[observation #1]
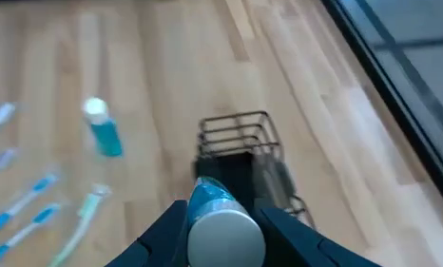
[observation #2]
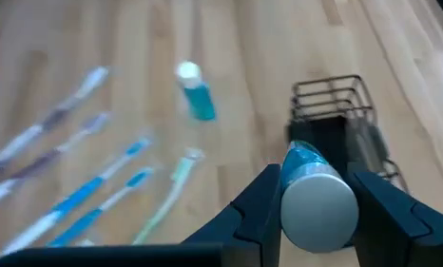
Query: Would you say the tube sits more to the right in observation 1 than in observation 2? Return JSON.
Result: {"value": "no"}
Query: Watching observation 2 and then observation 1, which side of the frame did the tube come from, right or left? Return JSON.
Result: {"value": "right"}
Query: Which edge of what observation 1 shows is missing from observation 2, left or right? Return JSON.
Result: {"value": "right"}
